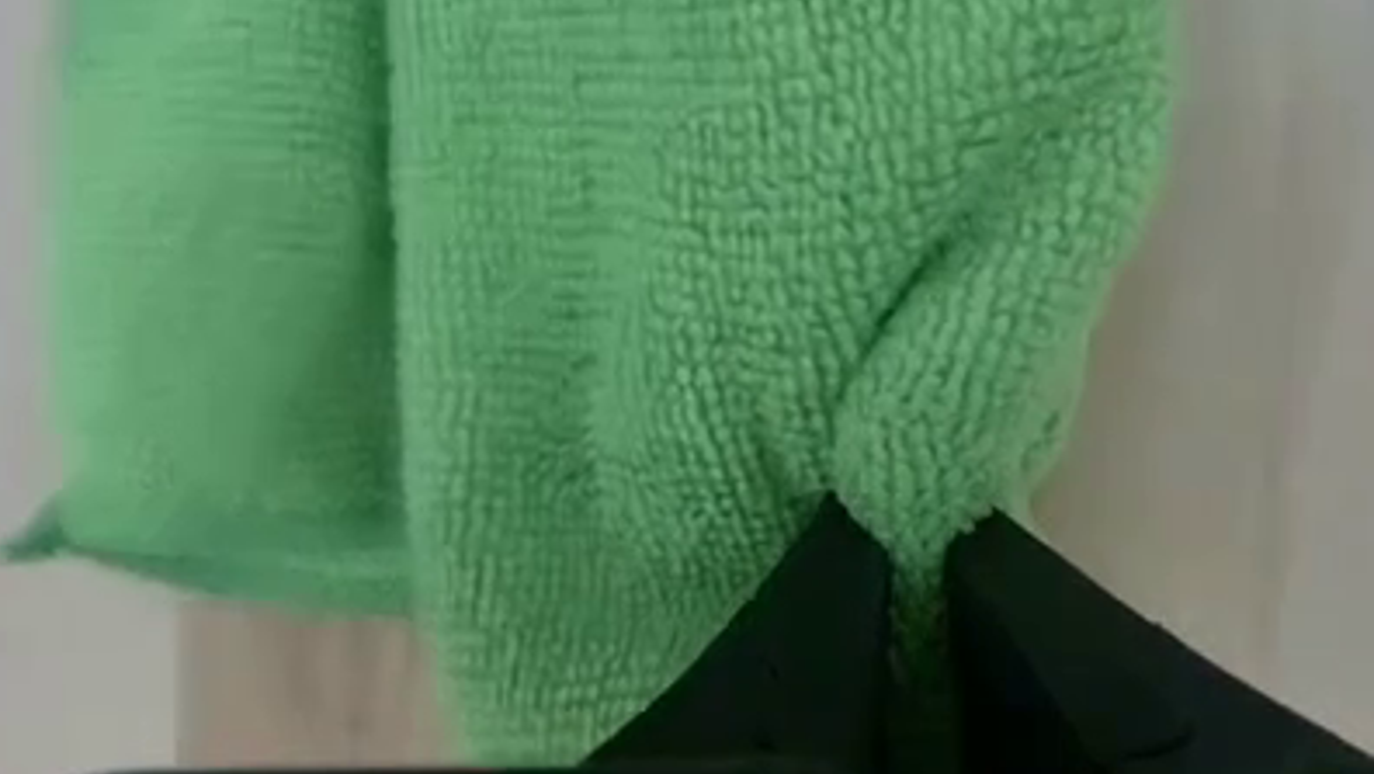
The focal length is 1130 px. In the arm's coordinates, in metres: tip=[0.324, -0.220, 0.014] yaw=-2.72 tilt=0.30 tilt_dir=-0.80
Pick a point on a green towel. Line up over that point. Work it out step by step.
Green towel: at (619, 22)
Where the gripper would land: (902, 492)
Error right in the picture ~ -0.028 m
Error up in the picture ~ 0.052 m
Picture right, in the arm's axes = (cos(yaw), sin(yaw)) = (cos(-2.72), sin(-2.72)) = (-0.912, -0.409)
Picture up, in the arm's axes = (-sin(yaw), cos(yaw)) = (0.409, -0.912)
Move = error right * picture right + error up * picture up = -0.028 * (-0.912, -0.409) + 0.052 * (0.409, -0.912) = (0.047, -0.036) m
Target = tip + move = (0.324, -0.220) + (0.047, -0.036) = (0.371, -0.256) m
Length of the move = sqrt(0.047**2 + (-0.036)**2) = 0.059 m
Lined up before the move (within 0.02 m)? 0.059 >= 0.02, so no
